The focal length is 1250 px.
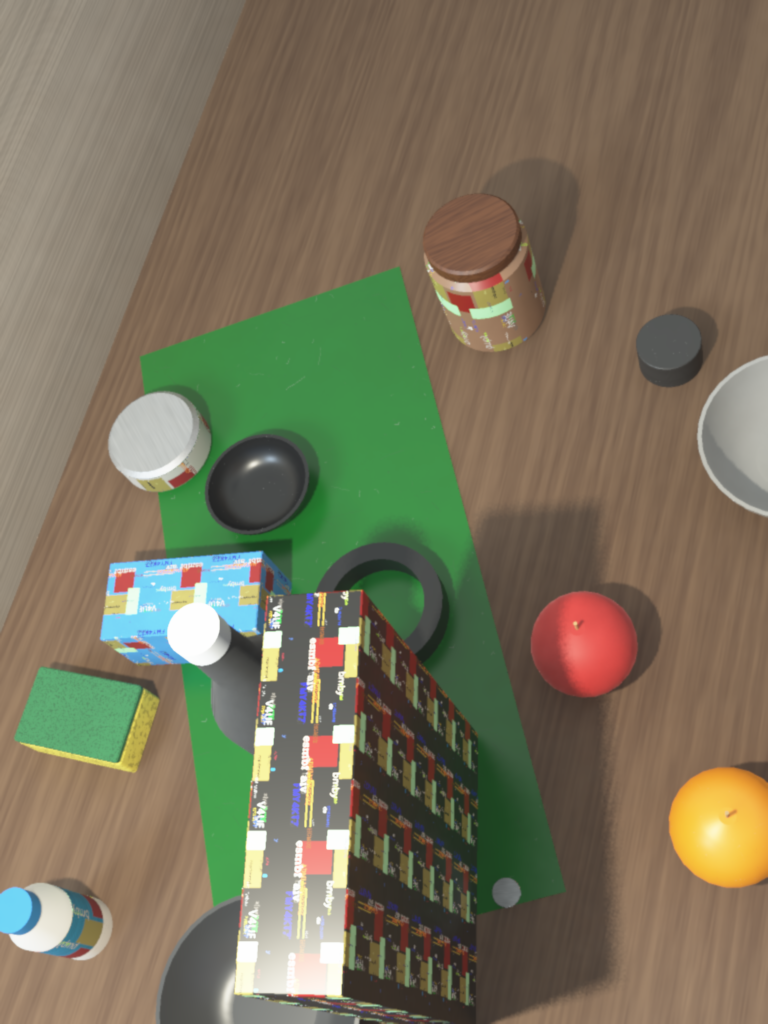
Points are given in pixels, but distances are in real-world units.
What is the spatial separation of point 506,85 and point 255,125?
0.829ft

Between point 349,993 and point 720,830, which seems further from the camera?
point 720,830

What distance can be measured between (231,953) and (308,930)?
33.2 cm

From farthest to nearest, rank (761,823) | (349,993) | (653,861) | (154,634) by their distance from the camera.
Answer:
1. (154,634)
2. (653,861)
3. (761,823)
4. (349,993)

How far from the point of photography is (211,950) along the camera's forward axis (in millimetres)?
887

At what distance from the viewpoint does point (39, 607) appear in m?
1.07

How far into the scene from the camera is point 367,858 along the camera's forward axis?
62.8 centimetres

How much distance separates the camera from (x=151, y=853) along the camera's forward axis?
3.123 ft

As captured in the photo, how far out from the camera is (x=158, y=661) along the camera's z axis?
100.7 cm

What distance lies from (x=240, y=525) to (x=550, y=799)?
341mm

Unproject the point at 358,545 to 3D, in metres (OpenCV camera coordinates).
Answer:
(-0.021, 0.027, 1.012)

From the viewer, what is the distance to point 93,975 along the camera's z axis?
3.033ft

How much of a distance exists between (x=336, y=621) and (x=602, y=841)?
1.067 ft

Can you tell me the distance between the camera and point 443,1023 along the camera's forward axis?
78.6cm

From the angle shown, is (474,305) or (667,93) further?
(667,93)

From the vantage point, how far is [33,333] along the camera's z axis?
138.4cm

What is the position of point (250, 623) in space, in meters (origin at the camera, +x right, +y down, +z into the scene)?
(-0.100, 0.083, 0.931)

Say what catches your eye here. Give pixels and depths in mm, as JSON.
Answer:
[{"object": "can", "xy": [159, 441], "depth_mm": 1065}, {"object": "bottle", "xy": [55, 921], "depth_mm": 866}]
